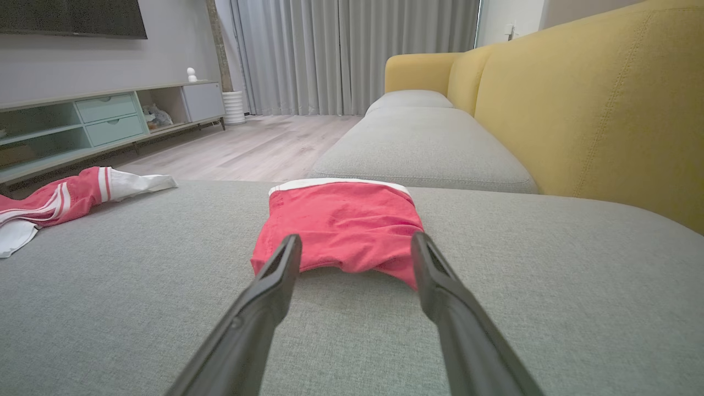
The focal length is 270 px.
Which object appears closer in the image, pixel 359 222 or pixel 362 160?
pixel 359 222

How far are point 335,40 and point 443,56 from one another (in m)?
1.48

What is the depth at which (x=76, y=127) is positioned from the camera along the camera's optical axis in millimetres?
1600

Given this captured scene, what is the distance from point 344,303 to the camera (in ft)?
0.76

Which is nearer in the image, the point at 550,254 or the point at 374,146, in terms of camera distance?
the point at 550,254

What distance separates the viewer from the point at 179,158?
202.1cm

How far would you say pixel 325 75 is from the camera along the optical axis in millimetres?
3437

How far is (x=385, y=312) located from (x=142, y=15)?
128.79 inches

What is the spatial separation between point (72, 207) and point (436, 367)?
0.54 meters

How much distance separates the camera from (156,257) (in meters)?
0.29

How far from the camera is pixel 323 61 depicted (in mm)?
3366

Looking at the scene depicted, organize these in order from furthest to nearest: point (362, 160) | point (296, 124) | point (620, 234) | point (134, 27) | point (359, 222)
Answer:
point (296, 124), point (134, 27), point (362, 160), point (620, 234), point (359, 222)

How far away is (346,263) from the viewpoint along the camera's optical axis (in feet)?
0.71

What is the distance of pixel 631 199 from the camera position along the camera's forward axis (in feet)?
1.65

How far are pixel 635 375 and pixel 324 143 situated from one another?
228.4 centimetres

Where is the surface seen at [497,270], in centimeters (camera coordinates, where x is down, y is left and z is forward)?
(4.9, -14.0, 26.1)

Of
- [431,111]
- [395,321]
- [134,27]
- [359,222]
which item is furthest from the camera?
[134,27]

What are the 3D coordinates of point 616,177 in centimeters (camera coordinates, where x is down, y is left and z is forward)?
(-8.1, -50.0, 49.6)

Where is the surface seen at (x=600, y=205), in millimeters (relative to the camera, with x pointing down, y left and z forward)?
(-22, -385, 408)

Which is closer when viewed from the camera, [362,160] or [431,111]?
[362,160]

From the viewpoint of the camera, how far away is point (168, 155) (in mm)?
2113

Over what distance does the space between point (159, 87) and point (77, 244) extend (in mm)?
2450

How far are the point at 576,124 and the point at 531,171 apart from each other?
6.66 inches
